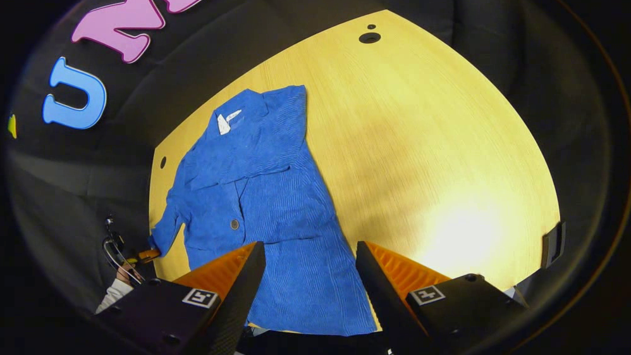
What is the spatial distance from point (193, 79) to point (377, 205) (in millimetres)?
611

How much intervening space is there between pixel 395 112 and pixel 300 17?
380 millimetres

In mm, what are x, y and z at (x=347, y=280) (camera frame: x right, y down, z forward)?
(49, 170, 260)

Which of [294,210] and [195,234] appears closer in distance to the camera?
[294,210]

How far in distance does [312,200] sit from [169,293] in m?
0.258

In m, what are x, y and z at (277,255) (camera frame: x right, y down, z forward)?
(-0.062, 0.150, 0.315)

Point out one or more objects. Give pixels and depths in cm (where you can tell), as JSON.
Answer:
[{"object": "yellow wooden table", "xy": [430, 141], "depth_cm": 26.6}, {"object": "small black fitting", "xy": [552, 242]}, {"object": "blue ribbed jacket", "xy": [272, 204], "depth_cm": 34.8}]

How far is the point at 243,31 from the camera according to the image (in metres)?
0.350

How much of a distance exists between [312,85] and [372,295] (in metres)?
0.428

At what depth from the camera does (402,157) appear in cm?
28.1

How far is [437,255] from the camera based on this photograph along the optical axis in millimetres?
223

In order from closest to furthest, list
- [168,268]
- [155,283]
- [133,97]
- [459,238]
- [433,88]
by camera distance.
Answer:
[155,283] → [459,238] → [433,88] → [133,97] → [168,268]

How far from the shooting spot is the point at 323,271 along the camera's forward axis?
279 millimetres

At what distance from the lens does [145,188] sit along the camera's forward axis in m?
0.762

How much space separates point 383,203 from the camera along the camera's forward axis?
0.911ft

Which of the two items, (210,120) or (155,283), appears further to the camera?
(210,120)

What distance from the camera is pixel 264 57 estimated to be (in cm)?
48.2

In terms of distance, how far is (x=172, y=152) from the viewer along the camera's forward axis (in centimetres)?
61.0
